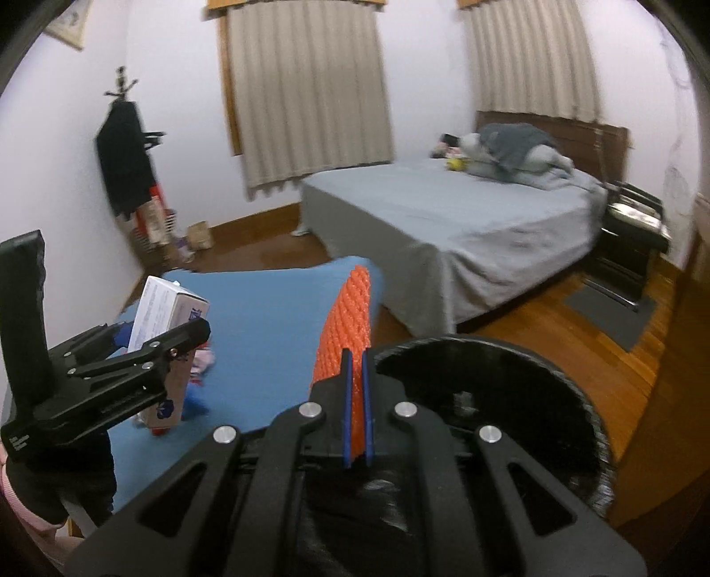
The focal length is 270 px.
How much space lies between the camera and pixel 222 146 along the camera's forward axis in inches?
79.89

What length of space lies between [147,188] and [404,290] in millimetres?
1554

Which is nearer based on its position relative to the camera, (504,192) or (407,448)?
(407,448)

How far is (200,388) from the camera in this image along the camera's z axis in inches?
12.58

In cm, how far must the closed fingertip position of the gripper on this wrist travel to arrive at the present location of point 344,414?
4.8

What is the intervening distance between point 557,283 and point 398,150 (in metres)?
2.243

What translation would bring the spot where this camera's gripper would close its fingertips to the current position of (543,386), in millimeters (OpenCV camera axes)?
(227, 80, 129)

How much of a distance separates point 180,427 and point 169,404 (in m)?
0.177

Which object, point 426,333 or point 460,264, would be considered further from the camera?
point 426,333

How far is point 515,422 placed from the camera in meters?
0.281

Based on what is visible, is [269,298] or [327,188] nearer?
[269,298]

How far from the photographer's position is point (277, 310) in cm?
46.1

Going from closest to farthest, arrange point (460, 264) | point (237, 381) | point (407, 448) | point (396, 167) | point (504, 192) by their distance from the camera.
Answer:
point (407, 448), point (237, 381), point (460, 264), point (504, 192), point (396, 167)

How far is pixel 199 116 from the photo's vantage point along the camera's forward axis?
1.780 meters

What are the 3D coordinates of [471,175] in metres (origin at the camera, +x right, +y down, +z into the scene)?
(0.807, -0.812, 1.675)

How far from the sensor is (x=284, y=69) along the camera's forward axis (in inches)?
71.49

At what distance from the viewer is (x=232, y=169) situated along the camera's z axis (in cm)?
218.4

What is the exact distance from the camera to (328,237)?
1779 mm

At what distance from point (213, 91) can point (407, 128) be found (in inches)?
81.74

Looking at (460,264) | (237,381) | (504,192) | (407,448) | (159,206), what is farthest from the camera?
(159,206)

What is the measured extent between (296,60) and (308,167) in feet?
3.727

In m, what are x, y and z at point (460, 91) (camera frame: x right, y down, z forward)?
(1.232, -2.362, 2.411)

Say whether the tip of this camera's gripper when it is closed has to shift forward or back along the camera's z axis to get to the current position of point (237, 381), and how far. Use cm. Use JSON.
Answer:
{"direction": "forward", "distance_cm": 20.0}

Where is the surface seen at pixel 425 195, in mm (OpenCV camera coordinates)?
(317, -437, 1167)

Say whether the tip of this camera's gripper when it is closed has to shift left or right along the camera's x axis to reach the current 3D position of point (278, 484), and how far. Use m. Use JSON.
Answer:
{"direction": "left", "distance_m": 0.020}

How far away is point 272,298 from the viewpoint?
1.629ft

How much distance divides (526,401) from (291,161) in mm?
2599
